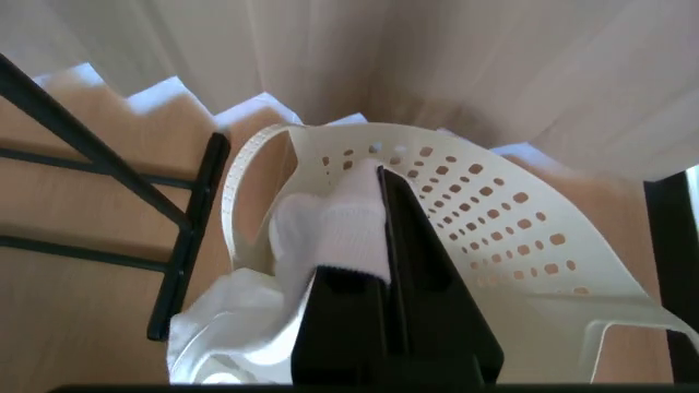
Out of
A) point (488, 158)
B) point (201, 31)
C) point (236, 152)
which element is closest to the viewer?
point (488, 158)

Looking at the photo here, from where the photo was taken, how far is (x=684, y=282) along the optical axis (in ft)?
2.360

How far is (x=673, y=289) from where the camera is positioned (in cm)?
73.0

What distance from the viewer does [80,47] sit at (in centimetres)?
61.4

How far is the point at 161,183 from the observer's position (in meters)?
0.721

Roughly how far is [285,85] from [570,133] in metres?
0.595

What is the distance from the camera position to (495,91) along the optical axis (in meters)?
0.639

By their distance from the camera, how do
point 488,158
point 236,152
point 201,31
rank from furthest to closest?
1. point 236,152
2. point 201,31
3. point 488,158

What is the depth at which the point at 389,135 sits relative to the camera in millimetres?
443

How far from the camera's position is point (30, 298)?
62.9 cm

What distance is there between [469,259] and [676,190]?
57.2cm

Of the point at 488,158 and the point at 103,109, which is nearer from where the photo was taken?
the point at 488,158

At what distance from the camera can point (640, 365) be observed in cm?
68.7

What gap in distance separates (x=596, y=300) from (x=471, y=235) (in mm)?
195

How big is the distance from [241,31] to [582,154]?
2.502 feet

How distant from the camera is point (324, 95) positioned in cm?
69.0

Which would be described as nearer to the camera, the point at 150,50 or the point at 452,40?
the point at 452,40

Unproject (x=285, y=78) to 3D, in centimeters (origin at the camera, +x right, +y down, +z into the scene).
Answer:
(-12.0, -23.0, 68.3)

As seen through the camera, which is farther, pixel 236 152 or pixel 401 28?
pixel 236 152

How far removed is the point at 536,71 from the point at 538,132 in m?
0.215

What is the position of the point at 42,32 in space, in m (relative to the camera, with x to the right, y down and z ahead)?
(-0.588, -0.317, 0.671)

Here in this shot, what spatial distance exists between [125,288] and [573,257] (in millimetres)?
739

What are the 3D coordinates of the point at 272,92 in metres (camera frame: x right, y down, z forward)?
(-0.164, -0.229, 0.773)
